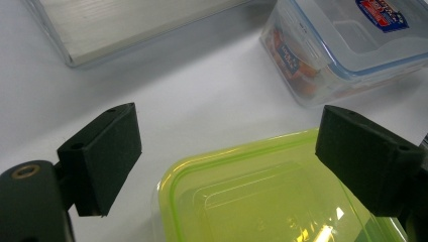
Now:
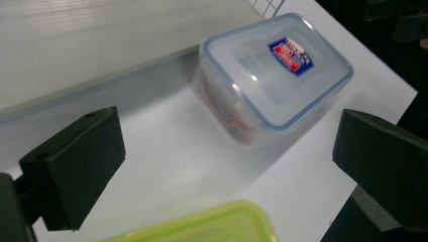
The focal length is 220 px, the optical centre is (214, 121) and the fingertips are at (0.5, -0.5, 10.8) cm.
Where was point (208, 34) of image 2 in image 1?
out of view
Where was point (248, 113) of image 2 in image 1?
[318, 52]
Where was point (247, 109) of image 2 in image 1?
[317, 47]
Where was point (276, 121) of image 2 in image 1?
[349, 66]
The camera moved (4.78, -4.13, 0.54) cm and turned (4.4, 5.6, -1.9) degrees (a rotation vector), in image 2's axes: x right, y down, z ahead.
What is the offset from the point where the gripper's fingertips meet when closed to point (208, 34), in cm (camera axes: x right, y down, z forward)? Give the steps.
Match in image 1: out of view, so can't triangulate
Depth ≈ 31.1 cm
Right of the camera = (x - centre x) * depth / focal length = (208 - 214) * 31.1 / 220 = -0.8 cm
Down from the camera = (y - centre y) * depth / focal length = (34 - 121) * 31.1 / 220 = -12.3 cm
Offset = (right, down, depth) - fingertips = (-0.8, -12.3, 31.1) - (0.5, -0.5, 10.8) = (-1.3, -11.8, 20.3) cm
Between the fingers? no
